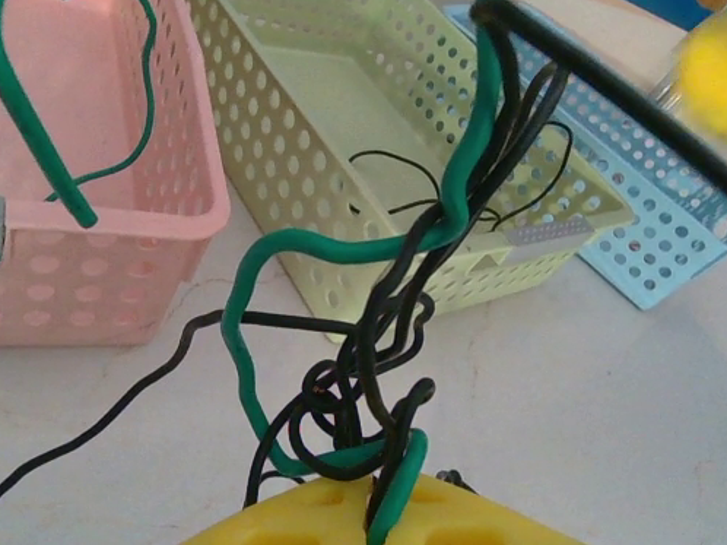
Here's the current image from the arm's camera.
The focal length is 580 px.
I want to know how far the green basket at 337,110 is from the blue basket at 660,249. 0.262 m
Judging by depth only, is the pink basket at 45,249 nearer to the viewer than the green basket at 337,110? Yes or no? yes
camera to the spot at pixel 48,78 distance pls 0.313 m
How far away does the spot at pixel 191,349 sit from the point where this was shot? 0.247 m
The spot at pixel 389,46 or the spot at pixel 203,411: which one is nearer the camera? the spot at pixel 203,411
